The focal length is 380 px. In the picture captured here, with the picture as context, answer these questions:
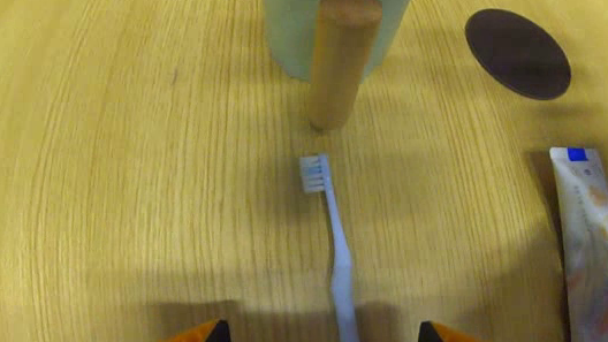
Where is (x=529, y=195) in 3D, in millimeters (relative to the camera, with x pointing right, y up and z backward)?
(138, -17, -196)

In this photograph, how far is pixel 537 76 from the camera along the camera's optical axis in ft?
0.75

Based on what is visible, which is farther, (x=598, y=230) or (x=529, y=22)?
(x=529, y=22)

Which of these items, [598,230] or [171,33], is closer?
[598,230]

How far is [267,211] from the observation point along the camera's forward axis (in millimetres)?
188

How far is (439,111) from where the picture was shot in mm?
214

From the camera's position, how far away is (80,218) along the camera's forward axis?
182mm

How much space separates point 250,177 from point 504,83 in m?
0.19

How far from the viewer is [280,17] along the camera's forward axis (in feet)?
0.58

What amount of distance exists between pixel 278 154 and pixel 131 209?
0.289 feet

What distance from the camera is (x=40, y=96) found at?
20.8cm

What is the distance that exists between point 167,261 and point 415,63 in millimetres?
202

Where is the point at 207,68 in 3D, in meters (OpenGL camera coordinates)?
(-0.061, 0.073, -0.219)

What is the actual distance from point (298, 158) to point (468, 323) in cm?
13.9

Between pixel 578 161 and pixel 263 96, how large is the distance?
202 millimetres

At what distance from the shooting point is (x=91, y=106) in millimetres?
207

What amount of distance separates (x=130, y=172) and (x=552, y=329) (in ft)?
0.89

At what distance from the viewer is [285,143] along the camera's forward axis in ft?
0.67

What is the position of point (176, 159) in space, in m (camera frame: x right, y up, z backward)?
(-0.071, 0.007, -0.197)

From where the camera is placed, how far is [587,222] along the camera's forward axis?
169 mm
